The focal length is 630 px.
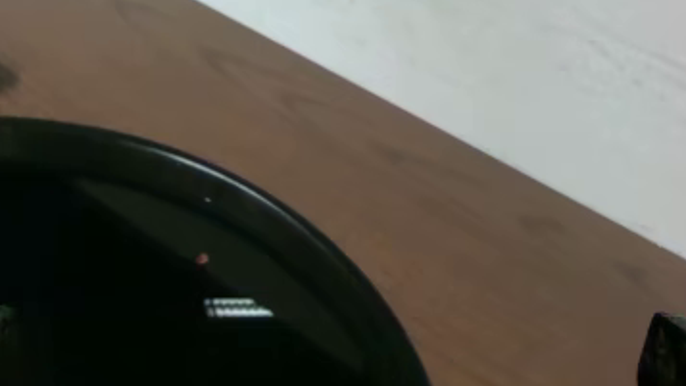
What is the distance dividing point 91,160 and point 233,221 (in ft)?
0.303

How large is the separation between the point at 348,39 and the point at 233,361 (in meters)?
0.395

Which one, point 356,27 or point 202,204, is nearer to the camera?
point 202,204

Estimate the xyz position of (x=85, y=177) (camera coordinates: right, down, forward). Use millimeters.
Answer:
(-153, -9, 366)

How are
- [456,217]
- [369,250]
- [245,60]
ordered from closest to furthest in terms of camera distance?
[369,250]
[456,217]
[245,60]

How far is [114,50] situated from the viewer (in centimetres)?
51.3

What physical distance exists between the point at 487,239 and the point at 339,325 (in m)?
0.185

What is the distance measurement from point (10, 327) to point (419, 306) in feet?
1.064

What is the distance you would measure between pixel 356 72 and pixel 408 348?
35.3 cm

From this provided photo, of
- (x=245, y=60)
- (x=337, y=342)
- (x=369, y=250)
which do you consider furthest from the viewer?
(x=245, y=60)

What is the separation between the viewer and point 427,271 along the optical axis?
42.9 centimetres

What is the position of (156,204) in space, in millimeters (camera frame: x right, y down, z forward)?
(-113, 7, 375)

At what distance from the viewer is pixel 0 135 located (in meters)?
0.349

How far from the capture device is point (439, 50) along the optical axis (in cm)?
59.5

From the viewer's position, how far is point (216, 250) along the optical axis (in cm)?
36.3

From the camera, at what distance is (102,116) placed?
0.434 m

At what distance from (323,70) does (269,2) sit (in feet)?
0.292

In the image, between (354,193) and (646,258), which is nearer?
(354,193)

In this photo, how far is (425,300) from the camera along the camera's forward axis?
1.328 ft

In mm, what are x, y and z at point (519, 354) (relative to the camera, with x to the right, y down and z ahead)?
(108, 99, 397)

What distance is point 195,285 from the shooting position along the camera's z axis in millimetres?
337

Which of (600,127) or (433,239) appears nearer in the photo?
(433,239)

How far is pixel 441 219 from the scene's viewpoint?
0.490 meters
